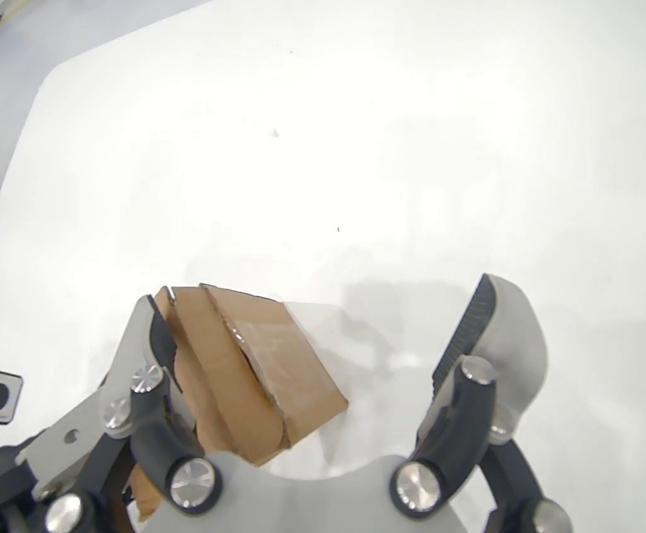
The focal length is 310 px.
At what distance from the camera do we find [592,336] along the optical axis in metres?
0.15

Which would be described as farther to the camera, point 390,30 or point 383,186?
point 390,30

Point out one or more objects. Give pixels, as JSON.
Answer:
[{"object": "carton", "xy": [261, 363]}]

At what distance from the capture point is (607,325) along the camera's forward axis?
153 millimetres

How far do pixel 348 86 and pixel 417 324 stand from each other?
0.609 ft

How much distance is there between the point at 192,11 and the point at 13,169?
0.40 metres

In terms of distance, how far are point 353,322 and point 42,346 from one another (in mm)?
358

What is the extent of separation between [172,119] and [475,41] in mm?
276

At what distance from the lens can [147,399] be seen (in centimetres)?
7.0

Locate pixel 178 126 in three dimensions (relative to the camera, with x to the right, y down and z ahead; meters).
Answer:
(-0.145, -0.143, 0.306)

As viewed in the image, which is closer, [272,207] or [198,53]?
[272,207]

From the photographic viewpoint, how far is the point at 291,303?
0.21 m

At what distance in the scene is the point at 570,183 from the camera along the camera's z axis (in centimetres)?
17.5

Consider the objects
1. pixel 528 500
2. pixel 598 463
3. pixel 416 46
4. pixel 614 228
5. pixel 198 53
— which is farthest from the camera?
pixel 198 53

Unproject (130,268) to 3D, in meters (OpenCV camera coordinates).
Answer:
(-0.185, 0.002, 0.282)

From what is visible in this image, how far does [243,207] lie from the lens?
9.82 inches

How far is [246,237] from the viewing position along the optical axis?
0.791 ft

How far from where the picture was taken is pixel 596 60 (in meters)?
0.19
